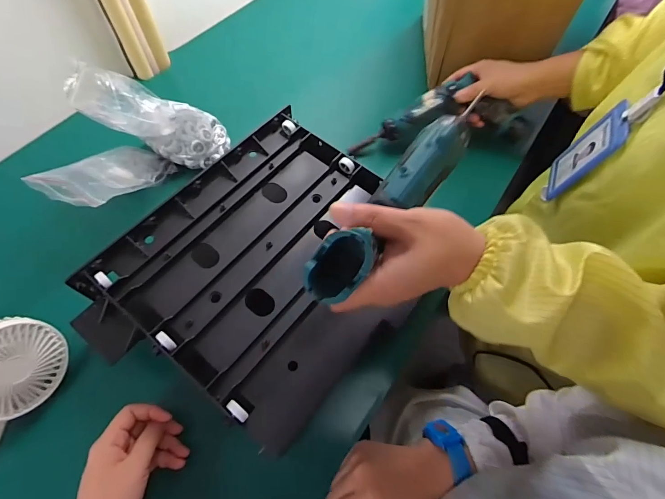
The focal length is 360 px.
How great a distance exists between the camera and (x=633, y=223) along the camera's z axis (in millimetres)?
335

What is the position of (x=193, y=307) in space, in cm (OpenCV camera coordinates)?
(-14.8, 6.1, 38.5)

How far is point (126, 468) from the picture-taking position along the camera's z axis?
342mm

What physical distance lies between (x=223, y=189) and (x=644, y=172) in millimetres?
440

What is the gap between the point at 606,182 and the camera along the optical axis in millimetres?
367

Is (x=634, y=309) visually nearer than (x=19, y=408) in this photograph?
Yes

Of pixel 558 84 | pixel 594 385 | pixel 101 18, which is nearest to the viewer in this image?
pixel 594 385

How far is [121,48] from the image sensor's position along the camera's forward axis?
2.204 feet

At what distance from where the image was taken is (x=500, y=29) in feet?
1.927

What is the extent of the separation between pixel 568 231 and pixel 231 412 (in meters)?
0.403

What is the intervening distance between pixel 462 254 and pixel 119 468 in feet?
1.195

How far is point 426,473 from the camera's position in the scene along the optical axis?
365mm

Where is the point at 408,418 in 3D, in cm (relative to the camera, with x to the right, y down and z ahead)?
(11.6, 26.0, 56.3)

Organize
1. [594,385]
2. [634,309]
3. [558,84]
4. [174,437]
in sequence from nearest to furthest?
[634,309] → [594,385] → [174,437] → [558,84]

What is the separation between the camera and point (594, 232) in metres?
0.378

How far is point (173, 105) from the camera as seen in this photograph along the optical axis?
549 millimetres

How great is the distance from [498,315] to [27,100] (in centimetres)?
84.6

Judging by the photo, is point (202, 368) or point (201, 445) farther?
point (201, 445)

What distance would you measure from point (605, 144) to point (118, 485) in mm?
577

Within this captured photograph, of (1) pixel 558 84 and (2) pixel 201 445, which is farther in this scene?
(1) pixel 558 84

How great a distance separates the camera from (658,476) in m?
0.212

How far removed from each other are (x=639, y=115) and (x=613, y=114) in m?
0.038

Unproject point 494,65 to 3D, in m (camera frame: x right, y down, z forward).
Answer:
(0.261, -0.296, 0.583)
